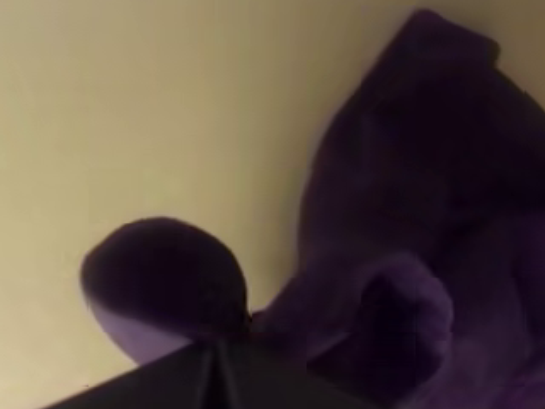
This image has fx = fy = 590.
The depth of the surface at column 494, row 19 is 56.7 cm.
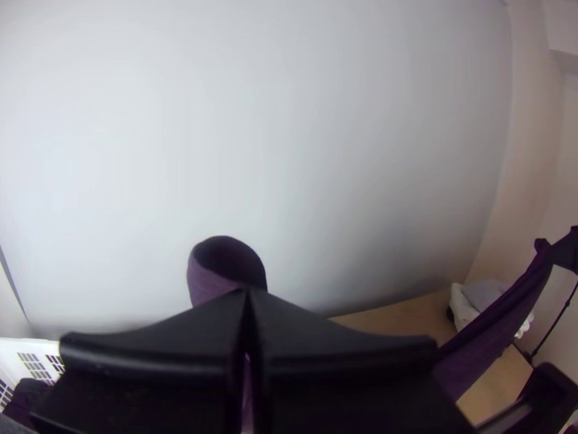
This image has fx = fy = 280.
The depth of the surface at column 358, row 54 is 59.3 cm.
